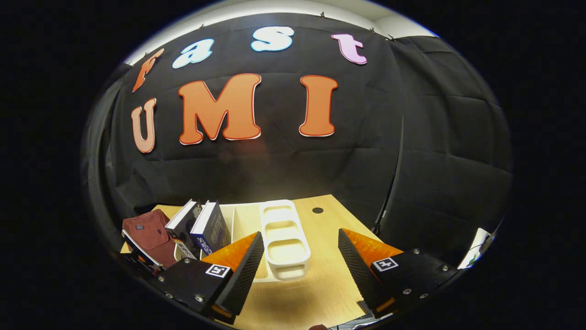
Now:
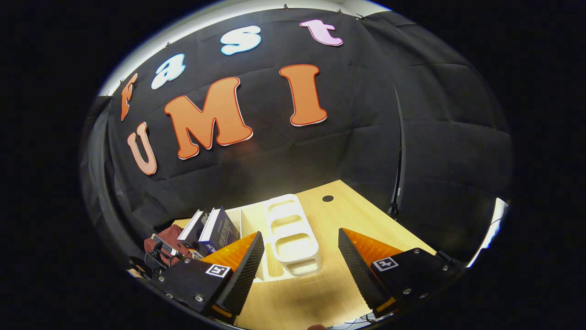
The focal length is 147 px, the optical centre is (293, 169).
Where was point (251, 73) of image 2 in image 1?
[273, 74]
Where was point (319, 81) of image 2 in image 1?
[335, 96]
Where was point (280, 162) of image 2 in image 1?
[279, 167]
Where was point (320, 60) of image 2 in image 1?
[341, 76]
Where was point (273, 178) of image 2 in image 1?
[268, 182]
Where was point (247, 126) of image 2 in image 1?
[257, 125]
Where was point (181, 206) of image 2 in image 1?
[169, 192]
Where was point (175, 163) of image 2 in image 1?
[173, 146]
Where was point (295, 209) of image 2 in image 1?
[290, 215]
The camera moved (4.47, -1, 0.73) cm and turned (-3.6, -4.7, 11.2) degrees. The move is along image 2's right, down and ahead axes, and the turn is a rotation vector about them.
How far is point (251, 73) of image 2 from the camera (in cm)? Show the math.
In image 1: (273, 74)
Lens distortion: too large to triangulate
Depth ≈ 44.6 cm
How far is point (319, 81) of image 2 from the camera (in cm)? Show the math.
In image 1: (335, 96)
Lens distortion: too large to triangulate
Depth ≈ 51.9 cm
